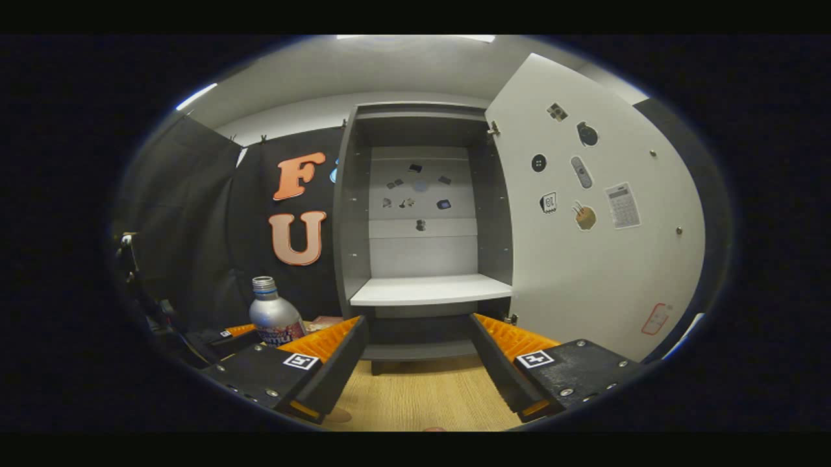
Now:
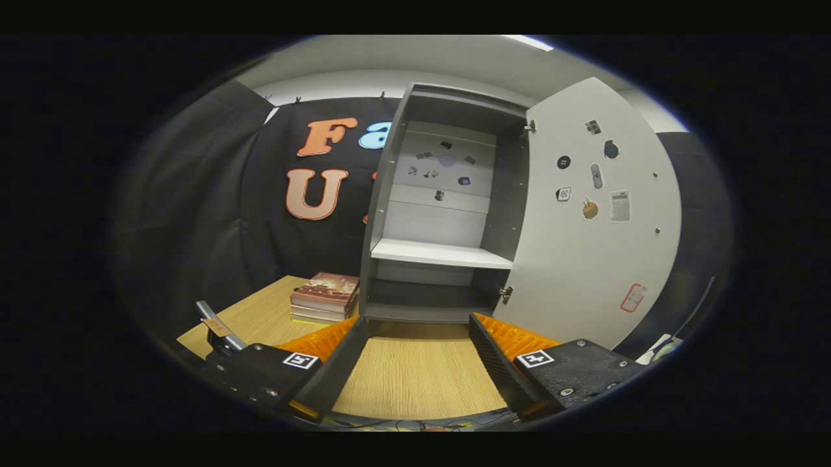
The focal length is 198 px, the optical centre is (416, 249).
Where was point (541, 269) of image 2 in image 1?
[542, 292]
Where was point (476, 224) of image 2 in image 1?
[468, 249]
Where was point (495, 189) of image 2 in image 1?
[478, 207]
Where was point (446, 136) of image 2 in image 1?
[413, 158]
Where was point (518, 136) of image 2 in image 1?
[485, 143]
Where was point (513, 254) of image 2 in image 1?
[511, 278]
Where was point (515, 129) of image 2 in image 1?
[480, 136]
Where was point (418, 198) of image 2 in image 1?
[398, 231]
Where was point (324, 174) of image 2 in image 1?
[303, 217]
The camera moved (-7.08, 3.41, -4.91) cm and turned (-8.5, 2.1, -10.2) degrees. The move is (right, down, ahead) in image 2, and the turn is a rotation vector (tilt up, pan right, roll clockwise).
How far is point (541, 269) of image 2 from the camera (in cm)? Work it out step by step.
Same point in image 1: (542, 292)
Lens distortion: too large to triangulate
Depth ≈ 37.2 cm
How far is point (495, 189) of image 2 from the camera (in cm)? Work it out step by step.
Same point in image 1: (478, 207)
Lens distortion: too large to triangulate
Depth ≈ 67.3 cm
